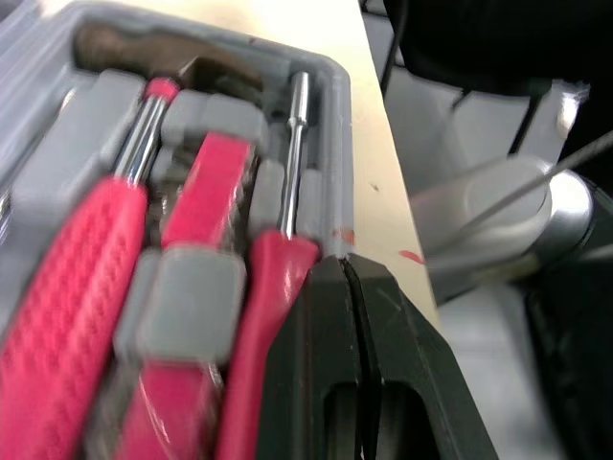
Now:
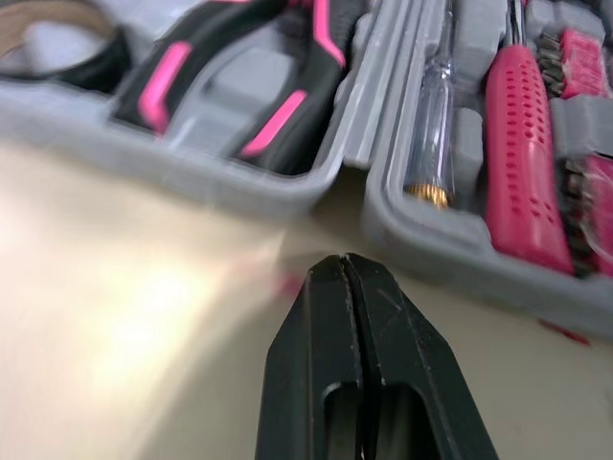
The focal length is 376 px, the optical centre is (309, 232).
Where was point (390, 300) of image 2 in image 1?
on the gripper
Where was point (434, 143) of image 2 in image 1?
out of view
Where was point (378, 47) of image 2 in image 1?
out of view
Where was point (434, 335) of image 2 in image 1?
on the gripper
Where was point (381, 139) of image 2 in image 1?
out of view
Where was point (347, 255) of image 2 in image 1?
on the gripper
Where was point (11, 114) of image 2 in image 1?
out of view
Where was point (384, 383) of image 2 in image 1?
on the gripper
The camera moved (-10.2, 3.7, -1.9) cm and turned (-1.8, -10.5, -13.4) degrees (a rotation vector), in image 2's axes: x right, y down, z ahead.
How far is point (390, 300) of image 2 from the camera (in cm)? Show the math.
Same point in image 1: it moves with the camera, so can't triangulate
Estimated depth: about 7.0 cm
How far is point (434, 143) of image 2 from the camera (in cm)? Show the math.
Same point in image 1: out of view, so can't triangulate
Estimated depth: about 10.8 cm
